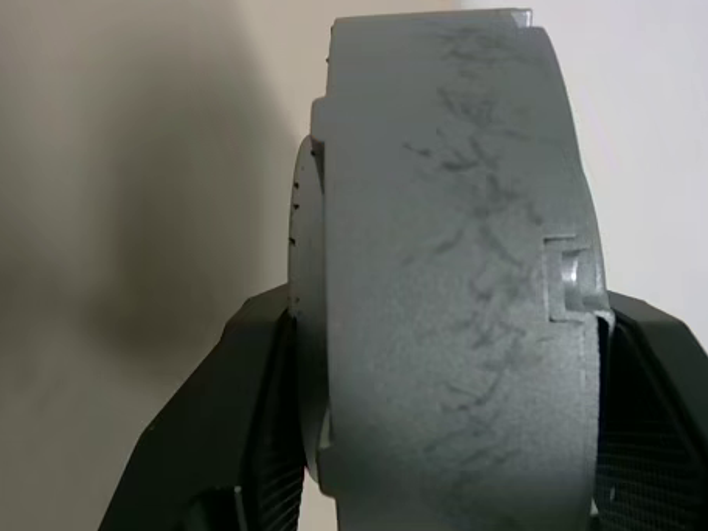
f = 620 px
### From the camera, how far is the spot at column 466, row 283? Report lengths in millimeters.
66

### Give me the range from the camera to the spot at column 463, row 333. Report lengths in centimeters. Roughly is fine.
7

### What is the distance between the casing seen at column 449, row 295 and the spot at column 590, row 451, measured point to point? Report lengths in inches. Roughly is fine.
1

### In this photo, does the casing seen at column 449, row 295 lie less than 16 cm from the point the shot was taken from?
yes

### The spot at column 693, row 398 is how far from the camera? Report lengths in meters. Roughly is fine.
0.06

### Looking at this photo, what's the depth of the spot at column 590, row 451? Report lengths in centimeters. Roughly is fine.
7

